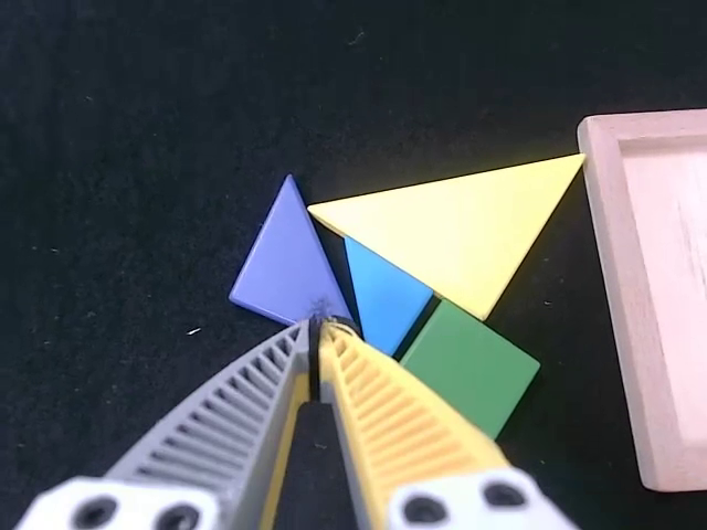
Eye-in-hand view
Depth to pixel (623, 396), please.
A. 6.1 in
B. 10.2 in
A. 6.1 in
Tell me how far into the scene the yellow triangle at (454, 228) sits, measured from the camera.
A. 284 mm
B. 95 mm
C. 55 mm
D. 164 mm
D. 164 mm
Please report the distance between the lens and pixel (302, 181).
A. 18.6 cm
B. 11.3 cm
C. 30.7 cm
A. 18.6 cm
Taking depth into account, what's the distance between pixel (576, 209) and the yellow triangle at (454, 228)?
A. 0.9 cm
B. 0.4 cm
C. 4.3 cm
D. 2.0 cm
C. 4.3 cm
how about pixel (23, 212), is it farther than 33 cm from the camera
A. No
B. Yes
A. No
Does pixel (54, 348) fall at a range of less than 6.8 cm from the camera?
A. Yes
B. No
B. No
